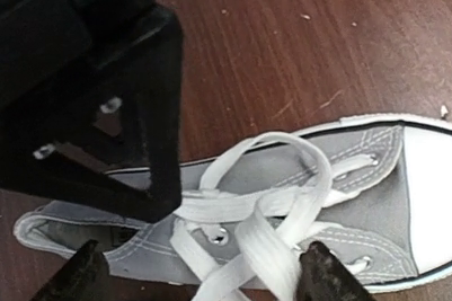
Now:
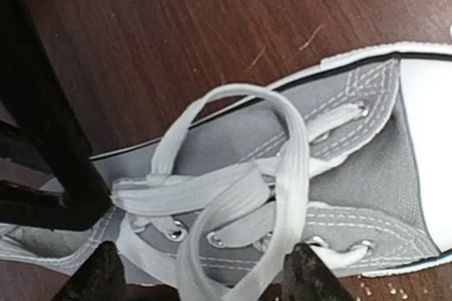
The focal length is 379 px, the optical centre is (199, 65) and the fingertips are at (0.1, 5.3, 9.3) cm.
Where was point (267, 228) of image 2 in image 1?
[295, 240]
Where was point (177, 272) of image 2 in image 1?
[216, 270]
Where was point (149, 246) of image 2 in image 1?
[200, 246]
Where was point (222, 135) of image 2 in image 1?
[257, 166]
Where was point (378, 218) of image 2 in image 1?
[379, 239]
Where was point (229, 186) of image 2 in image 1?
[269, 204]
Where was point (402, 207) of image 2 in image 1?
[396, 235]
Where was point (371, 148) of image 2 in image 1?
[377, 188]
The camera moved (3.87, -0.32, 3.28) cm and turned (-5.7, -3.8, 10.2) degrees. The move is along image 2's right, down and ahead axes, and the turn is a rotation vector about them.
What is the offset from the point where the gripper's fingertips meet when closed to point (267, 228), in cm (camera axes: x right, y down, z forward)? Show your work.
In image 1: (295, 240)
Lens distortion: too large to triangulate
Estimated depth ≈ 11.5 cm
Right of the camera ≈ 2.2 cm
Down from the camera ≈ 5.3 cm
From the fingertips = (right, down, depth) - fingertips = (2.2, 5.3, 11.5) - (0.1, 5.3, 9.3) = (2.1, 0.0, 2.2) cm
Between the fingers? no
